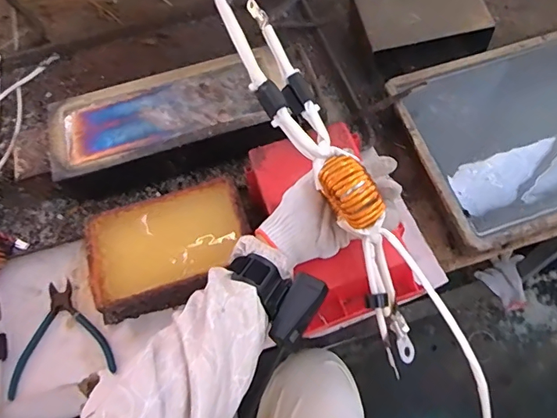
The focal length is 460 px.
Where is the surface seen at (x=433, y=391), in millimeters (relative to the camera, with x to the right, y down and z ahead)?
(458, 537, 1333)

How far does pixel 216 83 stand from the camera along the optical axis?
693mm

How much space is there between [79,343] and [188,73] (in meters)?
0.411

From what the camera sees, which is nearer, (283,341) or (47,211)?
(283,341)

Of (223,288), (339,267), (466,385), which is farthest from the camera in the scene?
(466,385)

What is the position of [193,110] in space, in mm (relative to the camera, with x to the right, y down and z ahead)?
(-125, -145, 677)

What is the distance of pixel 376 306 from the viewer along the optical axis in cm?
43.2

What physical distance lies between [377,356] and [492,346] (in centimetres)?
33.3

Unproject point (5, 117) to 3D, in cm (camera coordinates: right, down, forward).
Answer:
(-45.8, -15.5, 79.9)

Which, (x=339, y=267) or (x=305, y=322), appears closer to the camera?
(x=305, y=322)

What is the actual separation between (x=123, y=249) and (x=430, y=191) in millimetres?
437

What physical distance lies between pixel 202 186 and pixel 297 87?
235mm

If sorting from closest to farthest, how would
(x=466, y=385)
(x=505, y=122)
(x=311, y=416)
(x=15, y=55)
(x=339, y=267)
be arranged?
(x=339, y=267), (x=311, y=416), (x=505, y=122), (x=15, y=55), (x=466, y=385)

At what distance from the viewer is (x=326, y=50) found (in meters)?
0.793

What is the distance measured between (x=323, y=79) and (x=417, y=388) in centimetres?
101.0

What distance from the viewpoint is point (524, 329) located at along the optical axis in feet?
4.430

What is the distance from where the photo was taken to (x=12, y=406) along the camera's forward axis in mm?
588

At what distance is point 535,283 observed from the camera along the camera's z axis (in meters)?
1.412

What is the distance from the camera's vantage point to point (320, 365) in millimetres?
626

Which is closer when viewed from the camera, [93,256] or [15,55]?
[93,256]

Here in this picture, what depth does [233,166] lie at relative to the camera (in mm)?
709

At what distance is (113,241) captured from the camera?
0.609 m

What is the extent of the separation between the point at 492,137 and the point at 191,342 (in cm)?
53.2
